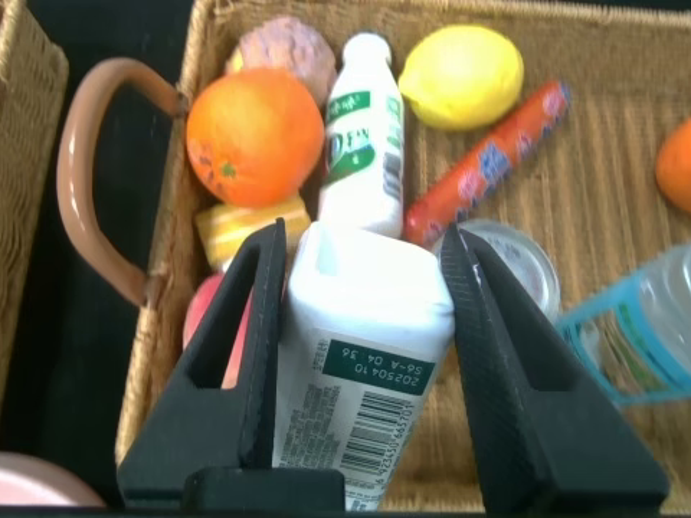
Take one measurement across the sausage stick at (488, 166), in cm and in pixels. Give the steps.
True size ≈ 2.8 cm
Edges: (473, 149), (502, 181)
Apparent size = √((502 - 473)² + (181 - 149)²) = 43 px
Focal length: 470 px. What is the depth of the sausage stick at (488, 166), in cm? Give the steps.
Distance = focal length · true size / apparent size = 470 · 2.8 / 43 = 30.6 cm
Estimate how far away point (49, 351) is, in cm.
28.1
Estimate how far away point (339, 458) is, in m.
0.127
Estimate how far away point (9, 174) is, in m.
0.272
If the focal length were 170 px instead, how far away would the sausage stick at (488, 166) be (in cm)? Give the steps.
Distance = focal length · true size / apparent size = 170 · 2.8 / 43 = 11.1 cm
